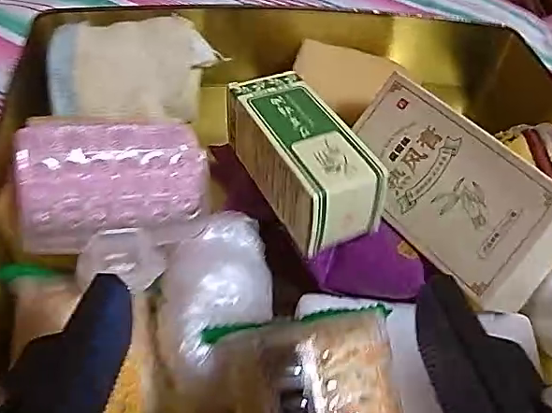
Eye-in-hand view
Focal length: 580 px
(1) With columns numbered from the right edge, is the column shift that would bring the pink roller to the centre negative or positive?
Solution: negative
(2) Pushing the pink roller leftward: does that bring it nearer the image centre?
Solution: no
